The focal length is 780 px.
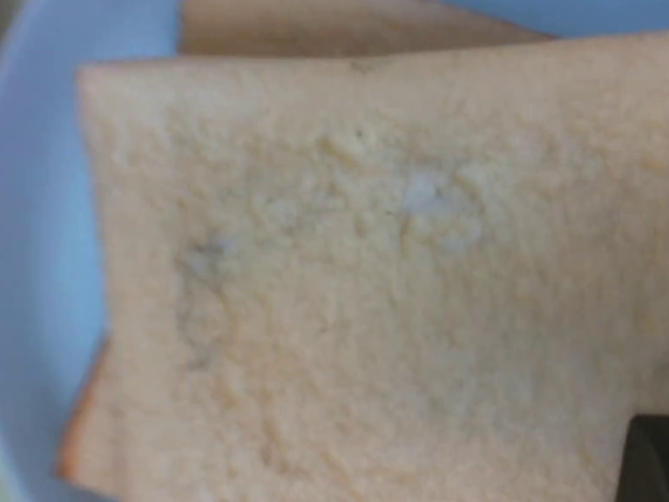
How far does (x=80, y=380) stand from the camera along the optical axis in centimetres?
16.2

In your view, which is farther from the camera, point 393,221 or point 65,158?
point 65,158

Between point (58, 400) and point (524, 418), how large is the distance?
0.10 meters

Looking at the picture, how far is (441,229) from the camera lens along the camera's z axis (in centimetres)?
10.9

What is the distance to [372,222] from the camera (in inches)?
4.36

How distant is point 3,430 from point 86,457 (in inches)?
0.70

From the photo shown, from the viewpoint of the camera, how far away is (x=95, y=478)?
0.15 m

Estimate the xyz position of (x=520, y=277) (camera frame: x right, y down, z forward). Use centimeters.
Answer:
(2.6, 0.4, 10.7)

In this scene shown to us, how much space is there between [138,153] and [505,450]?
0.07m

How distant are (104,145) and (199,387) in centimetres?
3.8

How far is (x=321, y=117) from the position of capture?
0.363ft

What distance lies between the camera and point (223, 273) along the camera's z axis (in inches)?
4.58

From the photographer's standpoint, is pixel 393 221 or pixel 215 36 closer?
pixel 393 221

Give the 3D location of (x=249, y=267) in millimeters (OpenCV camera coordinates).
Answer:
(-12, 2, 115)

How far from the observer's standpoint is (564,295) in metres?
0.11

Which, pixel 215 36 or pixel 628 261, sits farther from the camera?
pixel 215 36

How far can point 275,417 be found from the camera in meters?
0.12

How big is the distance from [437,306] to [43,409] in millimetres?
90

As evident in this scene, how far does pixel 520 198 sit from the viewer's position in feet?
0.35

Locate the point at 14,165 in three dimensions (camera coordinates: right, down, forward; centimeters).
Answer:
(-6.1, -1.6, 15.6)

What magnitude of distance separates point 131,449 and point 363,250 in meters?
0.05
